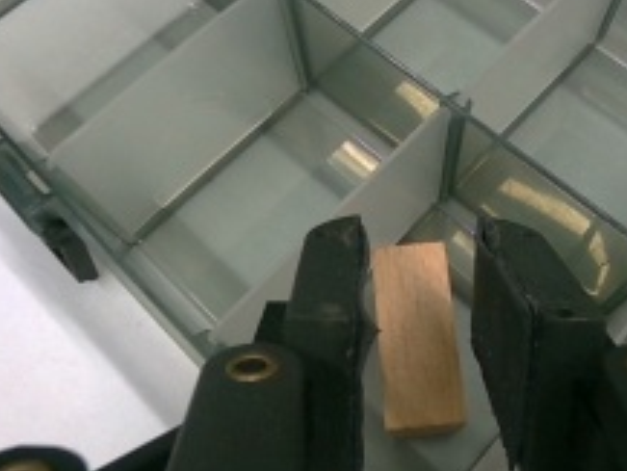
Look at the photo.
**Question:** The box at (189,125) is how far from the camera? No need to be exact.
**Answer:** About 0.15 metres.

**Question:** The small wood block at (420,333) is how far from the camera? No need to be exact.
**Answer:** About 0.10 metres.

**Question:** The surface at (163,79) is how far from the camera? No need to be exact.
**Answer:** About 0.13 metres.

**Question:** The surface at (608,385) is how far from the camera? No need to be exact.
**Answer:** About 0.06 metres.

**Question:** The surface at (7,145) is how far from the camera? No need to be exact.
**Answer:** About 0.13 metres.

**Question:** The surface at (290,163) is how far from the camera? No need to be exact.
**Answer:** About 0.16 metres.

